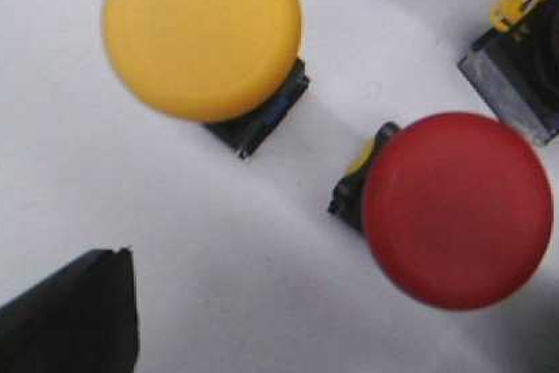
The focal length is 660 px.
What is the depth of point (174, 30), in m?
0.128
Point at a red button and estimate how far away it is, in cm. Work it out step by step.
Position in the image: (458, 200)
Edges: (457, 112), (457, 308)
Span in pixels = 308 − 112 = 196 px
True span ≈ 3.9 cm
Distance from the camera = focal length × true span ÷ span in pixels = 660 × 3.9 ÷ 196 = 13.1 cm
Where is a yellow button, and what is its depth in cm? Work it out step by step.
Position in the image: (203, 6)
Edges: (103, 25), (300, 25)
Span in pixels = 300 − 103 = 197 px
True span ≈ 3.8 cm
Distance from the camera = focal length × true span ÷ span in pixels = 660 × 3.8 ÷ 197 = 12.7 cm
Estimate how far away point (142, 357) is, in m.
0.192
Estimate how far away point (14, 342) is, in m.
0.073
